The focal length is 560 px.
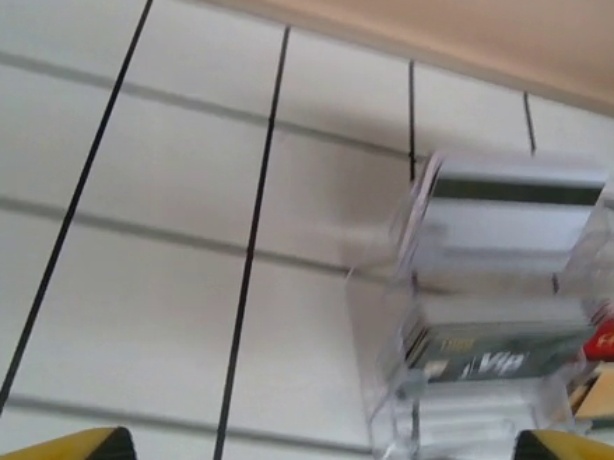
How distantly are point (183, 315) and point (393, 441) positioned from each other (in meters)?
0.13

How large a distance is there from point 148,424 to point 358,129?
0.768ft

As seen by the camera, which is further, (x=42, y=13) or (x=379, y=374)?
(x=42, y=13)

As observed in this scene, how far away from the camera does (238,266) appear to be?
309 mm

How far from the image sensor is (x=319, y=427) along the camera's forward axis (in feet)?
0.90

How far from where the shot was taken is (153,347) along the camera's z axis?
0.899 ft

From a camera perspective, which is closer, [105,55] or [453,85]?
[105,55]

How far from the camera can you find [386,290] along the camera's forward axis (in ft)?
1.05

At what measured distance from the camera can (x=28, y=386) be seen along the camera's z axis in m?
0.25

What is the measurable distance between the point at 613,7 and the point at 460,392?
0.34 m

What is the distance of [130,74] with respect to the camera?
362 mm

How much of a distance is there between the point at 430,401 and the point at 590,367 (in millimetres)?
83

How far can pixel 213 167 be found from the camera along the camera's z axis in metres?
0.34

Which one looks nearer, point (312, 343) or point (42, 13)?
point (312, 343)

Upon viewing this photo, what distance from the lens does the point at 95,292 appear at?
0.923 ft

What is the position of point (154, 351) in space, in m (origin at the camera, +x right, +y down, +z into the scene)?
(-0.076, 0.060, 0.273)

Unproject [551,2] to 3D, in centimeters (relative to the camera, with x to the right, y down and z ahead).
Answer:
(18.9, -17.6, 42.8)
